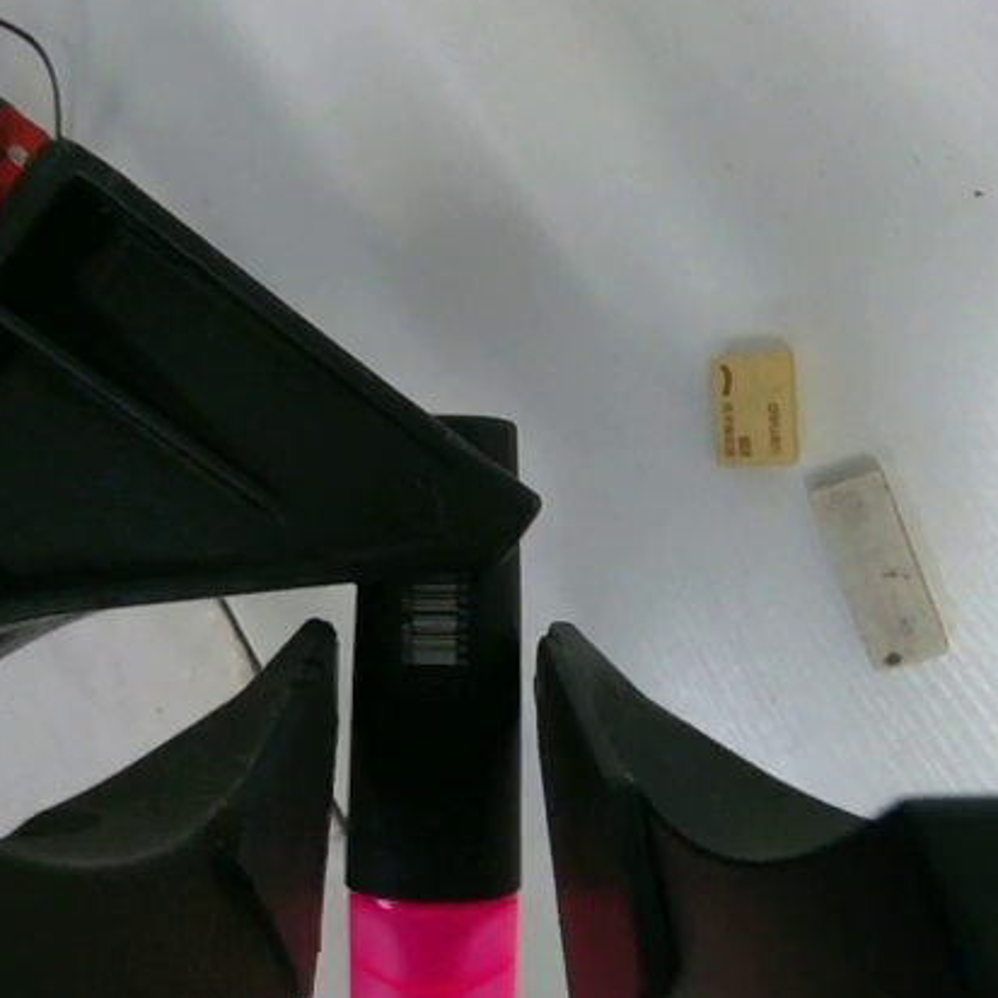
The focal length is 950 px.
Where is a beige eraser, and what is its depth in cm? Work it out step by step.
Location: (755, 404)
Endpoints: (753, 347), (758, 466)
Size in pixels = sqrt((758 - 753)**2 + (466 - 347)**2) = 119 px
Physical size ~ 3.4 cm
Depth = focal length * physical size / size in pixels = 950 * 3.4 / 119 = 27.1 cm
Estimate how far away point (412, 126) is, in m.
0.322
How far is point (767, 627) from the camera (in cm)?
28.8
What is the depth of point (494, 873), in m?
0.142
